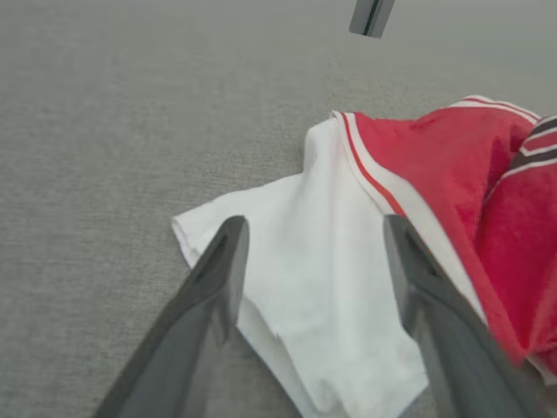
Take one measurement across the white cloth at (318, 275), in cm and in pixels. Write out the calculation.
True span ≈ 11.0 cm
Endpoints: (260, 187), (405, 408)
Span in the image = √((405 - 260)² + (408 - 187)²) = 264 px
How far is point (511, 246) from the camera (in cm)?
15.2
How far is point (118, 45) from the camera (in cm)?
25.7
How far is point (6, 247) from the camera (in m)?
0.144
